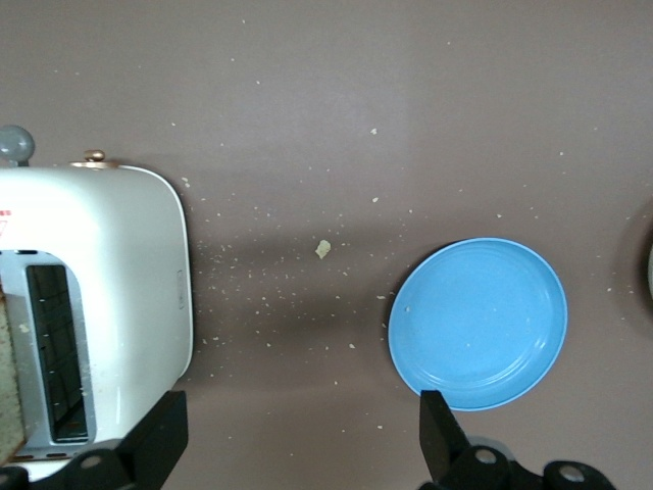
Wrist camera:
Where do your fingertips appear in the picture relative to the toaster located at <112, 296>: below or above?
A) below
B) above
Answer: A
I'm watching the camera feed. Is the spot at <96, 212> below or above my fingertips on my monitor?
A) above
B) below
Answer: A
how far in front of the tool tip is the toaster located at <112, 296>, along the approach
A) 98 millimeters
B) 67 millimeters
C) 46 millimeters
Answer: A
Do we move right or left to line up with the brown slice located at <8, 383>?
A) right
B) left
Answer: B
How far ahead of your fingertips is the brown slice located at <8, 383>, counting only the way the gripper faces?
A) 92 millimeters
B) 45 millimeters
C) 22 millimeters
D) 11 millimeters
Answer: A
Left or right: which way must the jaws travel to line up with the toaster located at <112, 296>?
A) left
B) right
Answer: A
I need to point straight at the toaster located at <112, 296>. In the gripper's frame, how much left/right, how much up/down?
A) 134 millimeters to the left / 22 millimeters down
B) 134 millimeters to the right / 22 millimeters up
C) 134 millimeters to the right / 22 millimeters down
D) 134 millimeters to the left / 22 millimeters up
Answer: D
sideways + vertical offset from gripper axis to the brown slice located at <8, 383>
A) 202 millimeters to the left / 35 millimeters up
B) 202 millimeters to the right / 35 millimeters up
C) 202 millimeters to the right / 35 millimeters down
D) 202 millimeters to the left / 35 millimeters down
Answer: D
